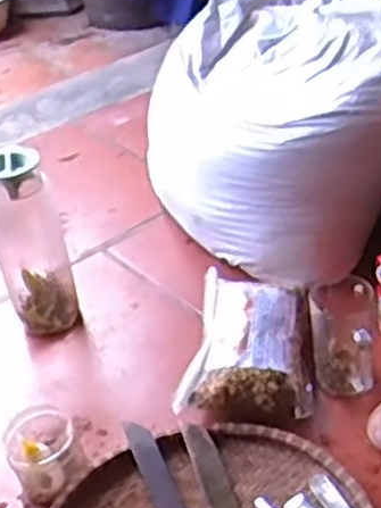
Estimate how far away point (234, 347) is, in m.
0.987
